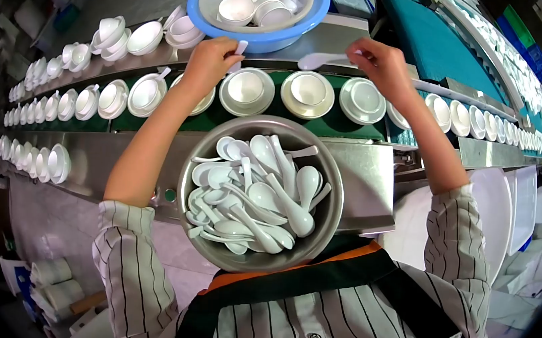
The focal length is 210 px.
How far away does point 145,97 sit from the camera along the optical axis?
1.314 ft

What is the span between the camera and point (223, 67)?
278mm

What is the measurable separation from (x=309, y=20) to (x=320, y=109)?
20.3 cm

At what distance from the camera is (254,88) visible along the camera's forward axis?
1.460 ft

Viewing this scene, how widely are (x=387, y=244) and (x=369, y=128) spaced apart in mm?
904

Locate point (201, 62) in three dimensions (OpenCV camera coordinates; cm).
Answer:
(-9.8, -14.6, 24.7)

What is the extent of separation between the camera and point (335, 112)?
561 mm

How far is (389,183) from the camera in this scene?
40.1cm

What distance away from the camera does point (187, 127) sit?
46.9 centimetres

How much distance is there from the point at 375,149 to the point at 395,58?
233 millimetres

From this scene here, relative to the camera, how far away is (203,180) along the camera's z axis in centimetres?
33.0

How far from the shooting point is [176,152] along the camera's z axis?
0.503 meters

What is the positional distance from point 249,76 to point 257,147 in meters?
0.200

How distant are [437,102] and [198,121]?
0.629 meters

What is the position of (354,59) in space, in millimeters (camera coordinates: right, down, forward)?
(130, -166, 265)

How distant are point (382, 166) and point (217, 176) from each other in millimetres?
340

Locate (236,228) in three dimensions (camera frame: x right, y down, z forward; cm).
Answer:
(-5.4, 9.7, 31.9)

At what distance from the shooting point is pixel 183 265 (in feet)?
4.135
